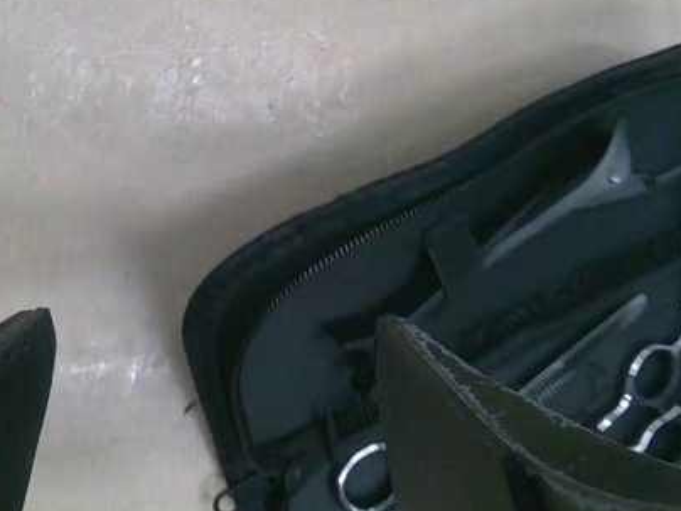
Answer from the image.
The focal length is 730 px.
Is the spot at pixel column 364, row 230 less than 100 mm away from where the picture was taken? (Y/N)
N

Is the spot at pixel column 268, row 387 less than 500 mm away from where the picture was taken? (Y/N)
Y

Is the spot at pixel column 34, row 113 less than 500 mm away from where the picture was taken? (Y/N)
Y

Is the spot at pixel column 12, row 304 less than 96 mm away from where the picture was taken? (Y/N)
N

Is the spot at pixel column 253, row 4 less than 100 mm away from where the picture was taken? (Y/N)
N

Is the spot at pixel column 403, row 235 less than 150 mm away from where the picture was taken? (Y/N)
N

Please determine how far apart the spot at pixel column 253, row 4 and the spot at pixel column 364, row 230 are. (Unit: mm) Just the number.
78

